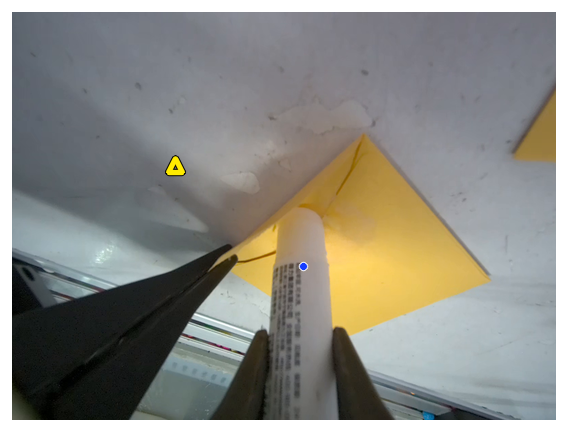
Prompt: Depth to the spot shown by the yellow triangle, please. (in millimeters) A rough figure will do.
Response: 109

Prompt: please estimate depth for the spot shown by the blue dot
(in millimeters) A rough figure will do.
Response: 91

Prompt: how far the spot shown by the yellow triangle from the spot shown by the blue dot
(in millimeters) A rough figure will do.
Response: 73

